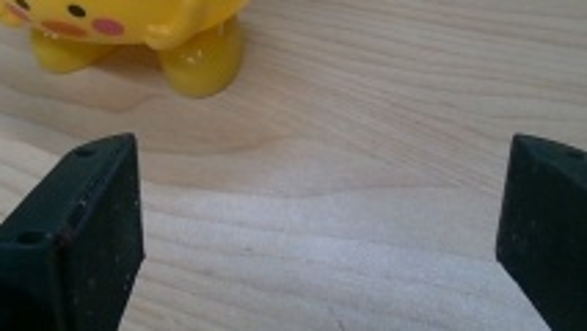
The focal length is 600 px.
Question: How far away from the viewer does the spot at pixel (x=235, y=70) sit?
Answer: Approximately 21.9 centimeters.

Question: Compute the depth of the spot at pixel (x=293, y=51) in camera coordinates.
Answer: Approximately 22.5 centimeters.

Question: Distance of the spot at pixel (x=585, y=62) from the lens?
Answer: Approximately 20.5 centimeters.

Question: How far is the spot at pixel (x=293, y=51) away from the spot at pixel (x=406, y=282)?
Answer: Approximately 9.9 centimeters.

Question: At what distance from the camera does the spot at pixel (x=197, y=37) appear?
Answer: Approximately 20.1 centimeters.

Question: How far off is the spot at pixel (x=406, y=282) from whoever took this picture?
Answer: Approximately 16.9 centimeters.

Question: Depth-wise, which is further back, the spot at pixel (x=315, y=299) or the spot at pixel (x=500, y=119)?
Answer: The spot at pixel (x=500, y=119).

